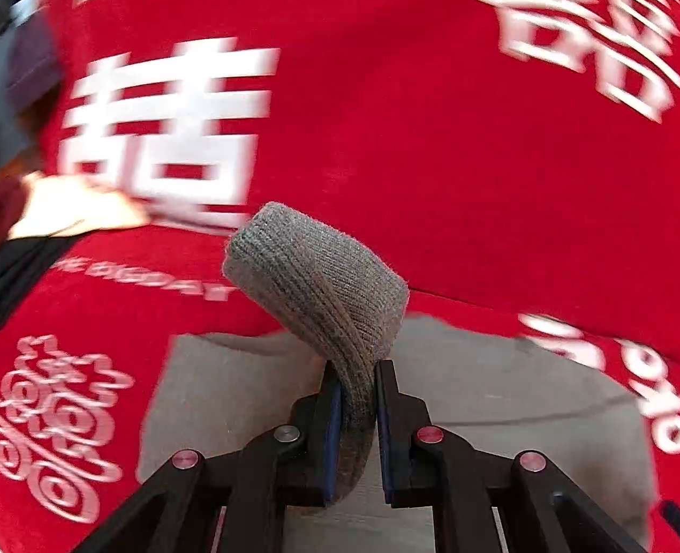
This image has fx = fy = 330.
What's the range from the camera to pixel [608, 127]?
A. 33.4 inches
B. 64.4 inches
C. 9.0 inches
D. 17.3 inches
C.
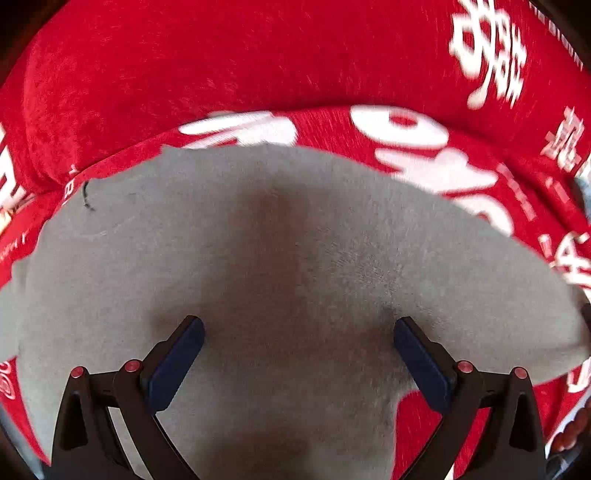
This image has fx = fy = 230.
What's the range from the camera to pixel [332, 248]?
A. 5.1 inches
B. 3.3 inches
A.
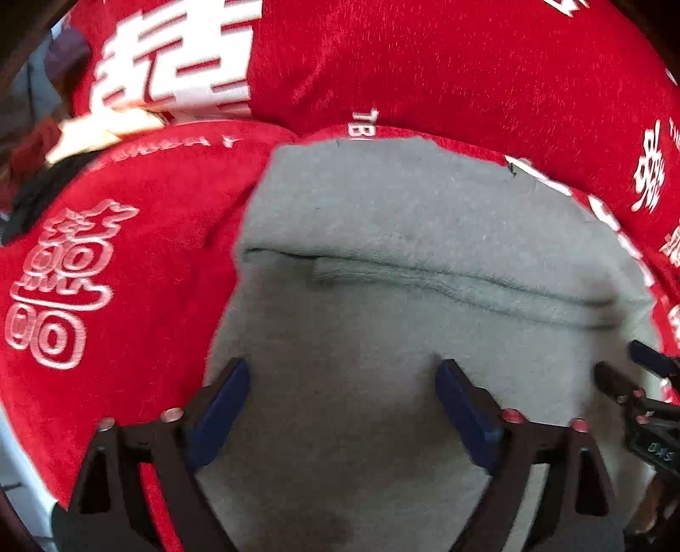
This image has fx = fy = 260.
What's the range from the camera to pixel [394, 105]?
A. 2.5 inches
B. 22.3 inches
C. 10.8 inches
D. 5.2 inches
C.
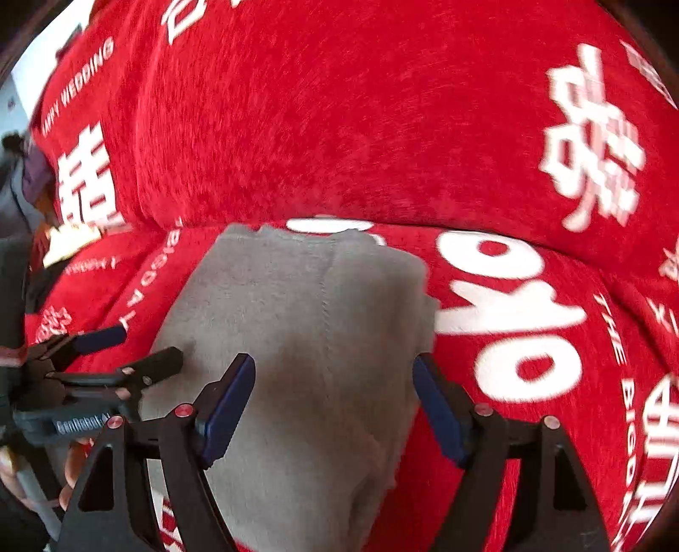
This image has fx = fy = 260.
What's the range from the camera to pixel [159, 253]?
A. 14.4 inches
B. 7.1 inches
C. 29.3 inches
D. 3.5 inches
A.
